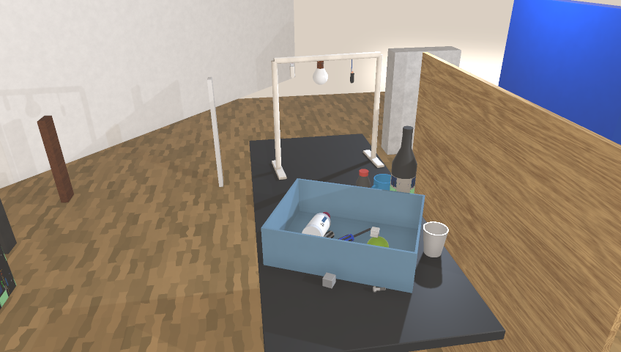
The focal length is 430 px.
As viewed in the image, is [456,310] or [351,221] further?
[351,221]

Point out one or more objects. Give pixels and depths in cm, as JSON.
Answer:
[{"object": "bulb", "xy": [320, 74], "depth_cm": 156.8}, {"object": "block", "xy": [329, 280], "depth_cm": 109.4}, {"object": "cup", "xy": [433, 240], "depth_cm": 118.4}, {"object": "bottle", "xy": [318, 224], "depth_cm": 122.1}]

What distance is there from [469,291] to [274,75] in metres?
0.947

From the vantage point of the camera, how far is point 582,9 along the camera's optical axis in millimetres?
1853

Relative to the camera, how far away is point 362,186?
1394 millimetres

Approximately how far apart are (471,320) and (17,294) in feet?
7.840

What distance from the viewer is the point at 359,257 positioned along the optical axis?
3.566 ft

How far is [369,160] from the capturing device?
1800mm

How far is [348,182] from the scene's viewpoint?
5.345 ft

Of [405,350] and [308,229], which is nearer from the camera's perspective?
[405,350]

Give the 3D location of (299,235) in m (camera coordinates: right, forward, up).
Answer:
(-0.027, 1.112, -0.153)

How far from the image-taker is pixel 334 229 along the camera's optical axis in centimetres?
133.7

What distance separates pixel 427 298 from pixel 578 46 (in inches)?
58.26

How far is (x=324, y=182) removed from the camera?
136.6 centimetres

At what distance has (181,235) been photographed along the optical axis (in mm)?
2839

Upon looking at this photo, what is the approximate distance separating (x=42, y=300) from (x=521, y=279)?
90.89 inches

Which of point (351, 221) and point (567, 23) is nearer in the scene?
point (351, 221)

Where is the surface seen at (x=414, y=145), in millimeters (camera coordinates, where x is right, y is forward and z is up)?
(514, 2141, 150)
